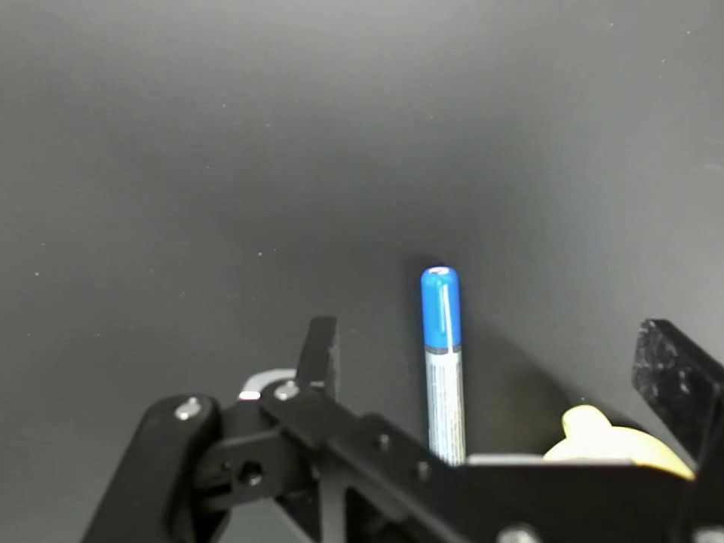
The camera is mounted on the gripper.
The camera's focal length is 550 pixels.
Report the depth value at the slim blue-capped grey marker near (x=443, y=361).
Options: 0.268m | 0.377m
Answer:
0.268m
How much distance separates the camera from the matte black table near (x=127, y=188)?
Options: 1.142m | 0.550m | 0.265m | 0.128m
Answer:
0.265m
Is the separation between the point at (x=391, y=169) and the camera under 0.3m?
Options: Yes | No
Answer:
Yes
